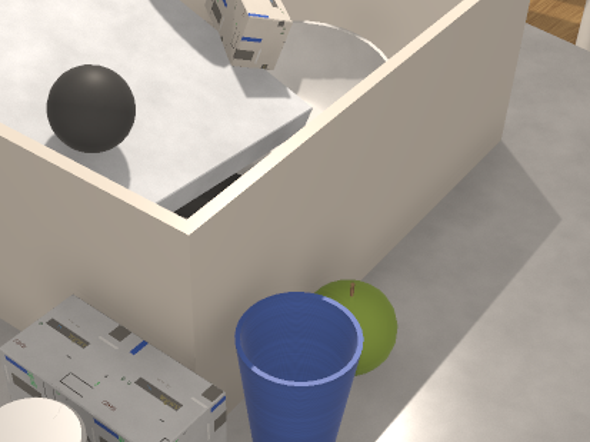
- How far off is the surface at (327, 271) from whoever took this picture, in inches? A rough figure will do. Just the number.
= 27
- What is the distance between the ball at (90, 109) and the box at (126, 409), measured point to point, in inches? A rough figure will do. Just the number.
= 8
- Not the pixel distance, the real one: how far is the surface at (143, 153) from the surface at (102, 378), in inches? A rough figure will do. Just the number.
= 7
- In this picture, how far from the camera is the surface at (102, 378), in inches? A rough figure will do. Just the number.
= 23
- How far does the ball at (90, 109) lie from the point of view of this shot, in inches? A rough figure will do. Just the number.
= 26
